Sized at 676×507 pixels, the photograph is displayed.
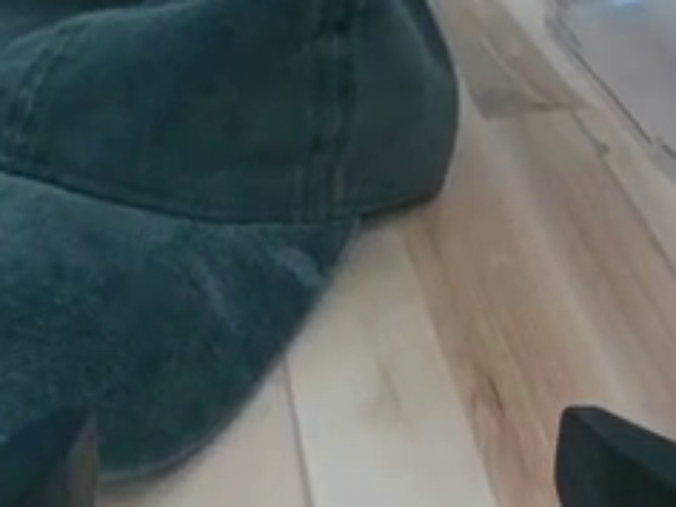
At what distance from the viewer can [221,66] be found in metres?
0.25

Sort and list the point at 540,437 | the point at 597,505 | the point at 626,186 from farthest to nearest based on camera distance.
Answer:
1. the point at 626,186
2. the point at 540,437
3. the point at 597,505

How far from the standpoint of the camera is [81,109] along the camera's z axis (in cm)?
24.5

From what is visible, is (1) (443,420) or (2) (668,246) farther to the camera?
(2) (668,246)

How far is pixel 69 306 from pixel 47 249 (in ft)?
0.06

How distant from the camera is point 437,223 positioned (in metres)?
0.30

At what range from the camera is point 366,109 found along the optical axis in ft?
0.89

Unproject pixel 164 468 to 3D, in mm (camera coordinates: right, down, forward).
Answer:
(-45, 55, 233)

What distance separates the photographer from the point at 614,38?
1.149 feet

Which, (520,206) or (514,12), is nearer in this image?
(520,206)

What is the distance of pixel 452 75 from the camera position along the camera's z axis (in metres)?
0.31

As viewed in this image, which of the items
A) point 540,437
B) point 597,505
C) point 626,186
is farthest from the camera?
point 626,186

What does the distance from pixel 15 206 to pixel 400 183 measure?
11.8cm

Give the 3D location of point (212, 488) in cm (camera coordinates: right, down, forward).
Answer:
(-3.2, 5.9, 23.0)

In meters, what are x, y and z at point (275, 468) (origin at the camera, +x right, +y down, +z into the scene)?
(-0.016, 0.055, 0.235)

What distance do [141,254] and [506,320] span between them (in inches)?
4.21

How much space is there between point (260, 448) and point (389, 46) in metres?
0.12

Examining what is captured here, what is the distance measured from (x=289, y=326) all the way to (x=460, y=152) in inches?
4.14

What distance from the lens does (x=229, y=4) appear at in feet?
0.83

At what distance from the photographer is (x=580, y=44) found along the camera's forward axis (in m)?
0.38

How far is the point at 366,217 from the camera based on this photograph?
0.30 m

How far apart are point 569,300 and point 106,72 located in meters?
0.15

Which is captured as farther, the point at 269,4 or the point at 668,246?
the point at 668,246
